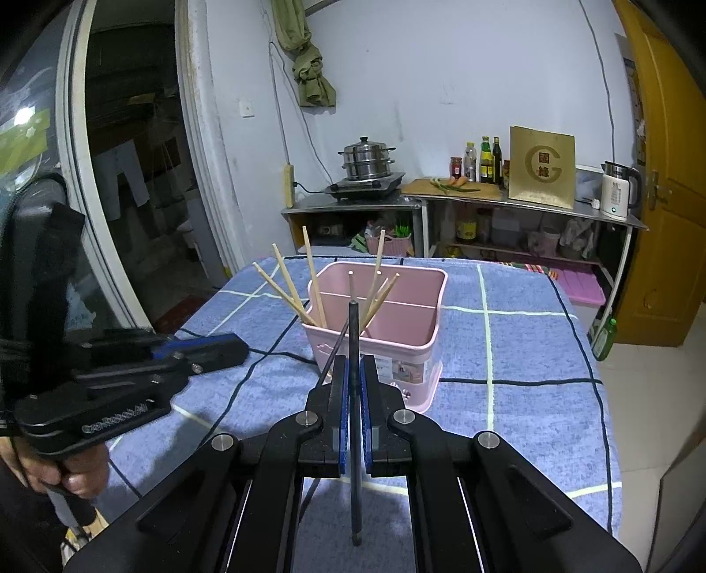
> Camera-wise, the spot at pixel (x=496, y=194) or the spot at pixel (x=251, y=211), which is closer?
a) the spot at pixel (x=251, y=211) b) the spot at pixel (x=496, y=194)
b)
> Taking depth into account, what's the distance between the spot at pixel (x=525, y=170) and the spot at pixel (x=496, y=194)?
a) 311 mm b) 113 mm c) 188 mm
c)
> Next, the distance between the spot at pixel (x=352, y=113) and the spot at pixel (x=251, y=211).
a) 879 mm b) 1440 mm c) 327 mm d) 536 mm
a)
> How far from the camera would you say the spot at pixel (x=164, y=448) is?
a) 155 mm b) 268 mm
b)
> whats closer to the camera the spot at pixel (x=156, y=466) or the spot at pixel (x=525, y=170)
a) the spot at pixel (x=525, y=170) b) the spot at pixel (x=156, y=466)
b)
